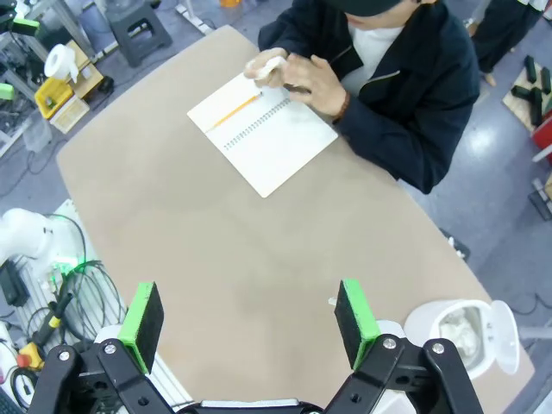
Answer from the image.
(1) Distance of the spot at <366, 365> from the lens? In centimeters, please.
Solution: 8.5cm.
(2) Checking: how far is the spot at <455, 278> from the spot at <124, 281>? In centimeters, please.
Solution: 68.4cm.
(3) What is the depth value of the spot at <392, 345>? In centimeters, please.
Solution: 9.3cm.
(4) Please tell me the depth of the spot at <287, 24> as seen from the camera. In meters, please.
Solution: 0.655m.
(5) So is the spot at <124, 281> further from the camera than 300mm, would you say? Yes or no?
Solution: Yes.
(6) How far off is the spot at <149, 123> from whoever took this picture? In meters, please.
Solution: 0.688m.
